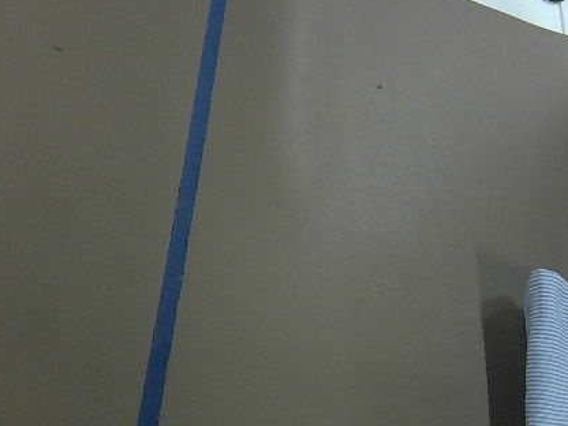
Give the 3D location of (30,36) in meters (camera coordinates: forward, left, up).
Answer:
(0.373, 0.144, 0.100)

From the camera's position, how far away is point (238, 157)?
386 mm

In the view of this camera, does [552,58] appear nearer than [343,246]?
No

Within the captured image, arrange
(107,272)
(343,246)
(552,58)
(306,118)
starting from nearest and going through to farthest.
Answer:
1. (107,272)
2. (343,246)
3. (306,118)
4. (552,58)

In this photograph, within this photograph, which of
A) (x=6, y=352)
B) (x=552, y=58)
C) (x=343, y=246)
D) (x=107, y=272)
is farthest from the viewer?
(x=552, y=58)

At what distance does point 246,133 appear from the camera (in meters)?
0.40

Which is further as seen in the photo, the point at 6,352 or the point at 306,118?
the point at 306,118

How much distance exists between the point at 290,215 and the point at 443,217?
11.0 cm

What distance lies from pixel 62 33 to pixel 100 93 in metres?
0.04

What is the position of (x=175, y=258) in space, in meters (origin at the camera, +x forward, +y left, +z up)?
(0.346, 0.059, -0.025)

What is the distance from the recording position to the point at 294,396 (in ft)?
1.10

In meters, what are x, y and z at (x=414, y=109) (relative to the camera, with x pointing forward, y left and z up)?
(0.453, -0.093, 0.073)

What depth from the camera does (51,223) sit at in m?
0.33

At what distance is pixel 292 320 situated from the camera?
0.35m

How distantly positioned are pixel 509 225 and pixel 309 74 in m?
0.17

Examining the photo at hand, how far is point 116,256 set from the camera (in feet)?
1.10

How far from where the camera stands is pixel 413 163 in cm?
43.3

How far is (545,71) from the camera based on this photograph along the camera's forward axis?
52.1 centimetres

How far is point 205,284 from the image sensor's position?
1.136 feet

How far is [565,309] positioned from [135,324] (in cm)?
26.8

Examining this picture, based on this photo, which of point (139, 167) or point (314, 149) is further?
point (314, 149)

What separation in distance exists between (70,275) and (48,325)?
28 mm

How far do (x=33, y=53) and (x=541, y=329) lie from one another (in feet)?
1.12
